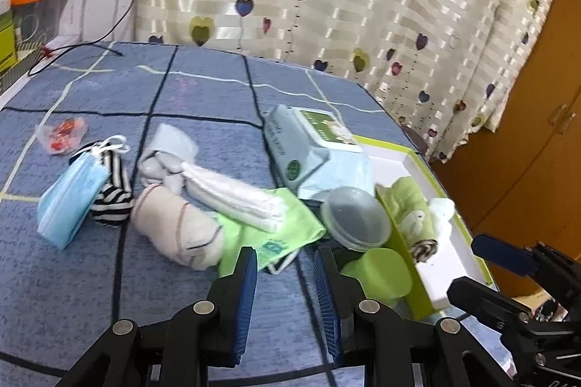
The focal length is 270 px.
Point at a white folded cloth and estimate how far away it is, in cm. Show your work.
Pixel: (240, 194)
Edge pixels: (223, 214), (238, 179)
Size in pixels = √((238 − 223)² + (214 − 179)²) = 38 px
Actual size ≈ 3.4 cm
Depth = focal length × actual size / size in pixels = 270 × 3.4 / 38 = 24.2 cm
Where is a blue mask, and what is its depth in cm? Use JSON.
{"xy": [71, 194], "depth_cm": 17.5}
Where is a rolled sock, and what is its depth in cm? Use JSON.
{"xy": [174, 230], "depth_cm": 19.0}
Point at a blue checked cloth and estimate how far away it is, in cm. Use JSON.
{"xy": [64, 287], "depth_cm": 15.5}
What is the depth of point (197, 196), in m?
0.249
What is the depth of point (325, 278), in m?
0.096
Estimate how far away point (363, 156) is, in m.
0.303
